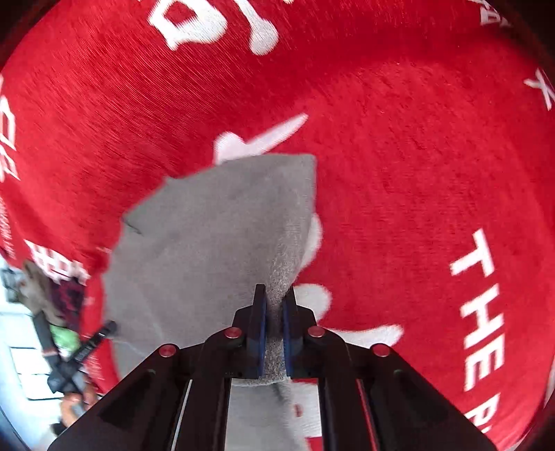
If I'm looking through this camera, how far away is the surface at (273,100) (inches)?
7.2 inches
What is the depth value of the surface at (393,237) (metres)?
0.111 metres
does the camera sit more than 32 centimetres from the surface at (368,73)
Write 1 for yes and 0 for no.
0
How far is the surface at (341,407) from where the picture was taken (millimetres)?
44 millimetres
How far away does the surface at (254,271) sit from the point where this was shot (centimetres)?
17.8 centimetres
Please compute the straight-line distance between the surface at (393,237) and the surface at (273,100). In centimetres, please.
17.0 centimetres
